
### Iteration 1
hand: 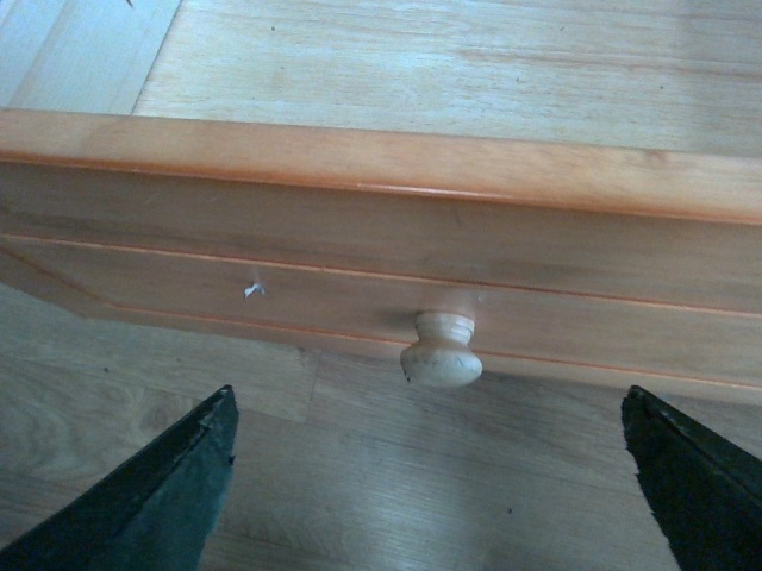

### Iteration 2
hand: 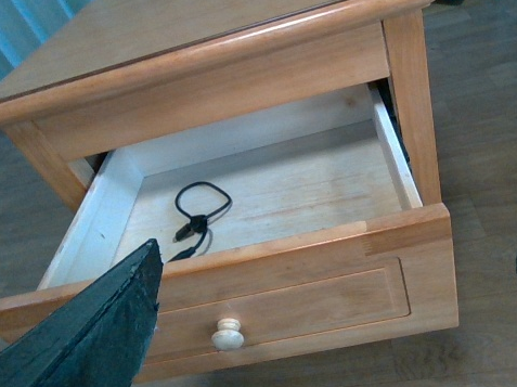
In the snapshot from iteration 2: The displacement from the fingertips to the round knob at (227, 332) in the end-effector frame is 6.1 cm left, 21.7 cm down and 14.2 cm forward.
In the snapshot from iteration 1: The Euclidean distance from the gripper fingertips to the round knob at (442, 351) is 3.7 cm.
